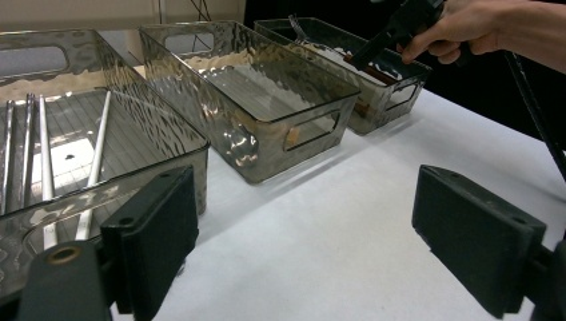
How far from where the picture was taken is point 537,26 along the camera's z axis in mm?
302

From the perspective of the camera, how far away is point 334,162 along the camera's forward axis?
1.143ft

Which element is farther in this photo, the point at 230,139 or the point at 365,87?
the point at 365,87

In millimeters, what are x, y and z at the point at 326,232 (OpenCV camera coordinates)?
(40, 65, 265)

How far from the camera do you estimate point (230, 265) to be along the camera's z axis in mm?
224

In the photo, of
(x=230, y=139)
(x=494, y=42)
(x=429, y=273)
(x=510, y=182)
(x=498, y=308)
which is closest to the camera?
(x=498, y=308)

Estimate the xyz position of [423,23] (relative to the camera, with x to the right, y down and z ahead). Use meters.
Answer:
(0.172, -0.167, 0.350)

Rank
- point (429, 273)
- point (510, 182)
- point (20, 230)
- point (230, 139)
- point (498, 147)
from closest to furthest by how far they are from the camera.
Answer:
point (20, 230), point (429, 273), point (230, 139), point (510, 182), point (498, 147)

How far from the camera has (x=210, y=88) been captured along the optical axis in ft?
0.936

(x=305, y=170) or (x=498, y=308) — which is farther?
(x=305, y=170)

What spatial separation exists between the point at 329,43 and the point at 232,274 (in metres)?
0.485

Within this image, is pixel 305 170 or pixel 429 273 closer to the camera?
pixel 429 273

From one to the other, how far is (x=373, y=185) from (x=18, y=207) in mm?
327

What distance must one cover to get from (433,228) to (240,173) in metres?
0.231

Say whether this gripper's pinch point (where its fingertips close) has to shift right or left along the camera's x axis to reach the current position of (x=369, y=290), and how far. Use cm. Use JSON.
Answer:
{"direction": "right", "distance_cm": 5.8}

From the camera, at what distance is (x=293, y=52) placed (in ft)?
1.285

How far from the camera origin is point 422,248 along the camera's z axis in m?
0.269

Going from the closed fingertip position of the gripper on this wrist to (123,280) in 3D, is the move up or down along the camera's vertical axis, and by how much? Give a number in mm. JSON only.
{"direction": "down", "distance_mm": 20}

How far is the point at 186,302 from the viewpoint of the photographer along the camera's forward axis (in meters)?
0.198

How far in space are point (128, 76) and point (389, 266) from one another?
1.016 feet

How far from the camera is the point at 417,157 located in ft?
1.270

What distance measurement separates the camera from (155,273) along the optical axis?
0.069m

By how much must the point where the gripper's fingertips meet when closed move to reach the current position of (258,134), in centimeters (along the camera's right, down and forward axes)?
(-3.1, -3.0, 14.0)

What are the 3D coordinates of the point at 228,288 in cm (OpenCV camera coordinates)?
(-3.9, 9.3, 21.1)

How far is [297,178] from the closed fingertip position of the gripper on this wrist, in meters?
0.201

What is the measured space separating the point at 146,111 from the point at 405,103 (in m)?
0.358

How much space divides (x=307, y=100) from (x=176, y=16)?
1396 mm
